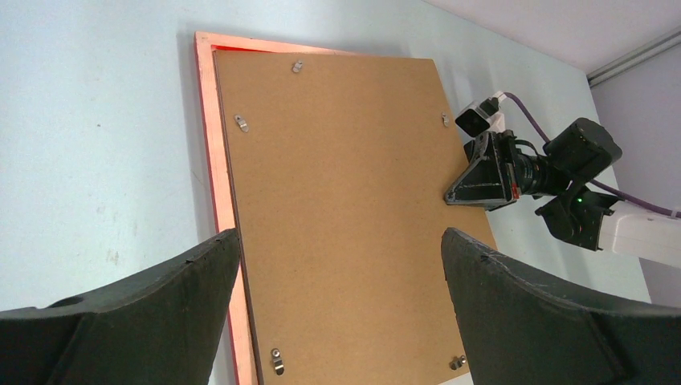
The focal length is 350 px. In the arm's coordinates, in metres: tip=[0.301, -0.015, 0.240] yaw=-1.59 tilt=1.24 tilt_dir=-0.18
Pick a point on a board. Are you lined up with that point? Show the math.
Board: at (345, 200)
Where the gripper would land, going straight down: (246, 278)
Gap right in the image ≈ 0.102 m
Gap up in the image ≈ 0.090 m
Image right, in the arm's axes = (cos(yaw), sin(yaw)) = (cos(-1.59), sin(-1.59)) = (-0.019, -1.000)
Image up, in the arm's axes = (-sin(yaw), cos(yaw)) = (1.000, -0.019)
Move = gap right × image right + gap up × image up = 0.102 × (-0.019, -1.000) + 0.090 × (1.000, -0.019) = (0.088, -0.104) m
Goal = tip + move = (0.301, -0.015) + (0.088, -0.104) = (0.389, -0.119) m
Distance to move = √(0.088² + (-0.104)²) = 0.136 m
Lined up (within 0.02 m)? 0.136 ≥ 0.02, so no
